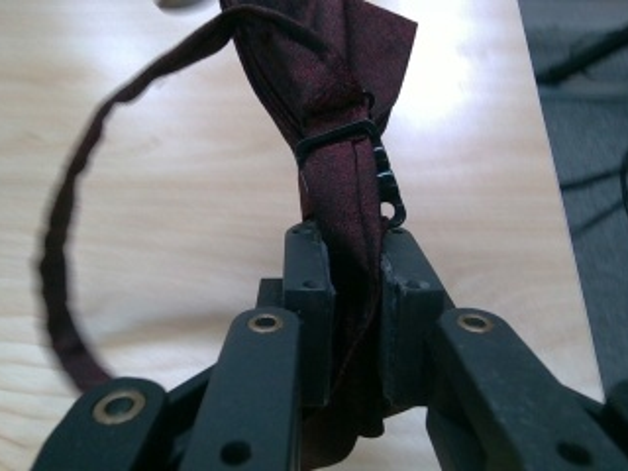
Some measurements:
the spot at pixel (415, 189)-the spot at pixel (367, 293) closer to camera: the spot at pixel (367, 293)
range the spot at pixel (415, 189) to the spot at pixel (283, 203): 0.066 m
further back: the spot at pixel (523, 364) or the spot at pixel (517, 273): the spot at pixel (517, 273)
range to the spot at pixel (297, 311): 0.077 m
